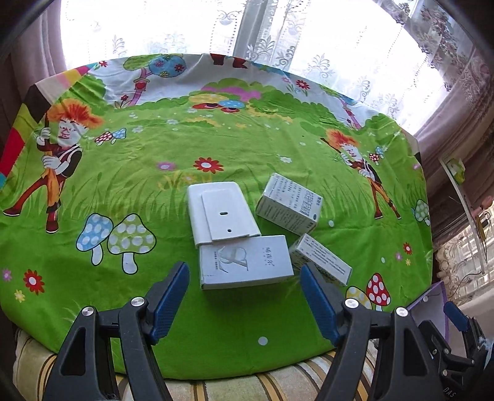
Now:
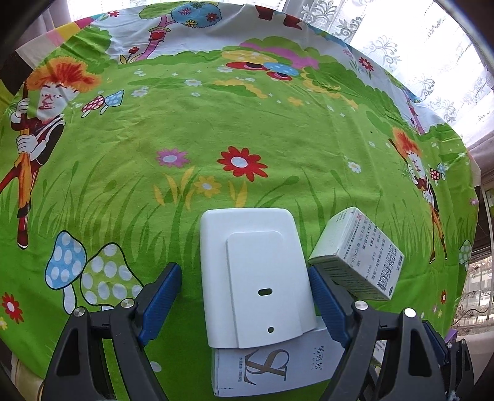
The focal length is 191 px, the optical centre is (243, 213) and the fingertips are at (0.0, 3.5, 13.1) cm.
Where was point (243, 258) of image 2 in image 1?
[211, 201]
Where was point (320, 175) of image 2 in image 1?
[258, 166]
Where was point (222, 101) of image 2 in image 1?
[192, 132]
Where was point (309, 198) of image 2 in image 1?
[251, 179]
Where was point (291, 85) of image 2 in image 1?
[238, 115]
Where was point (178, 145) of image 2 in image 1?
[169, 159]
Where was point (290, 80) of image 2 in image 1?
[237, 111]
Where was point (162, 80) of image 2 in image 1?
[151, 120]
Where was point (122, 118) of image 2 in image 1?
[129, 146]
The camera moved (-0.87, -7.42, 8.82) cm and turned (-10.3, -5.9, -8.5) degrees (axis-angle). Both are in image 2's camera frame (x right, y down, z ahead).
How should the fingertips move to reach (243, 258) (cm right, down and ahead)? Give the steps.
Match in image 1: (211, 201)
Lens distortion: small
With the camera's turn undone = (211, 201) rotated by (10.3, 5.9, 8.5) degrees = (235, 163)
Parallax in y = 163 - 258 = -95 px
Pixels from centre = 163 - 213 = -50 px
Depth = (focal length * move down - pixels from centre * move ahead) / parallax = (191 * (-7.42) - (-50) * 8.82) / (-95) = (-1417.22 - (-441)) / (-95) = -976.22 / (-95) = 10.3 cm
Right of the camera = (x - centre x) * depth / focal length = (243 - 243) * 10.3 / 191 = 0.0 cm
Down from the camera = (y - centre y) * depth / focal length = (258 - 213) * 10.3 / 191 = 2.4 cm
From the fingertips = (right, down, depth) - fingertips = (0.0, 2.4, 10.3) - (0.0, 3.5, 13.1) = (0.0, -1.1, -2.8) cm
Between the fingers? maybe
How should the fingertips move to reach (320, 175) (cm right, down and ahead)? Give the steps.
Match in image 1: (258, 166)
Lens distortion: small
With the camera's turn undone = (258, 166) rotated by (10.3, 5.9, 8.5) degrees = (290, 131)
Parallax in y = 131 - 175 = -44 px
Pixels from centre = 131 - 213 = -82 px
Depth = (focal length * move down - pixels from centre * move ahead) / parallax = (191 * (-7.42) - (-82) * 8.82) / (-44) = (-1417.22 - (-723.24)) / (-44) = -693.98 / (-44) = 15.8 cm
Right of the camera: about 6.8 cm
Down from the camera: about -3.4 cm
From the fingertips = (right, down, depth) - fingertips = (6.8, -3.4, 15.8) - (0.0, 3.5, 13.1) = (6.8, -6.9, 2.7) cm
Between the fingers? no
